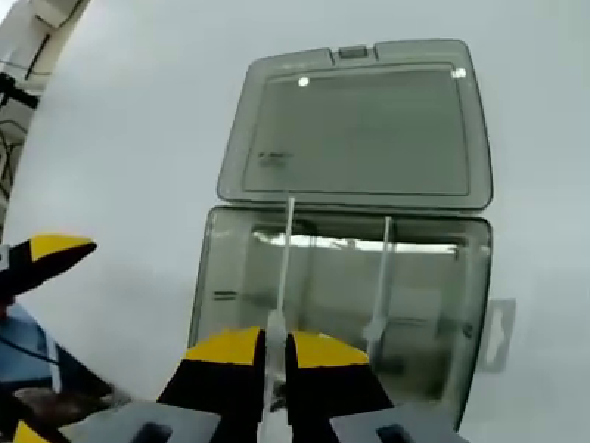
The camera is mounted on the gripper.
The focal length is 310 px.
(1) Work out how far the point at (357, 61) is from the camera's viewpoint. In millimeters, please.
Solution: about 191 millimeters
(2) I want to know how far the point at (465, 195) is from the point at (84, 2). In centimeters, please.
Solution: about 476.1 centimeters
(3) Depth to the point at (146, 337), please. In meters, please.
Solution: about 0.246 meters
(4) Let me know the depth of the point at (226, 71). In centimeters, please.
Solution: about 26.8 centimeters
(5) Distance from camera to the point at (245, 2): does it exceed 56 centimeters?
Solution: no
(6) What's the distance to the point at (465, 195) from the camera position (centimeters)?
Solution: about 14.4 centimeters
